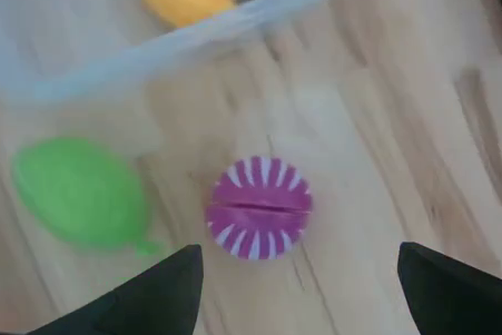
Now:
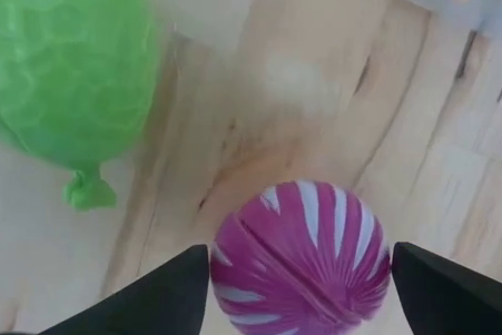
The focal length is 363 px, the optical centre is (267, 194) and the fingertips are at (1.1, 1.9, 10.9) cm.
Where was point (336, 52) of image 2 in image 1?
[208, 102]
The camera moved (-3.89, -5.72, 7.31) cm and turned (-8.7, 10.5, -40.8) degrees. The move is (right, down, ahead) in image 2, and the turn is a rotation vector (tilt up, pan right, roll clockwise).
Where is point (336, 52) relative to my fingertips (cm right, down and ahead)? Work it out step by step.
In image 1: (208, 102)
Lens distortion: small
Without the rotation = (208, 102) rotated by (8.7, -10.5, 40.8) degrees = (240, -1)
Shift in x = 240 − 336 = -96 px
Pixels from centre = 240 − 267 = -27 px
Depth = (focal length × move right − pixels from centre × move ahead) ÷ shift = (363 × (-3.89) − (-27) × 7.31) ÷ (-96) = (-1412.07 − (-197.37)) ÷ (-96) = -1214.7 ÷ (-96) = 12.7 cm
Right of the camera = (x − centre x) × depth ÷ focal length = (336 − 267) × 12.7 ÷ 363 = 2.4 cm
Down from the camera = (y − centre y) × depth ÷ focal length = (52 − 194) × 12.7 ÷ 363 = -5.0 cm
From the fingertips = (right, down, depth) − fingertips = (2.4, -5.0, 12.7) − (1.1, 1.9, 10.9) = (1.3, -6.9, 1.8) cm
Between the fingers? no
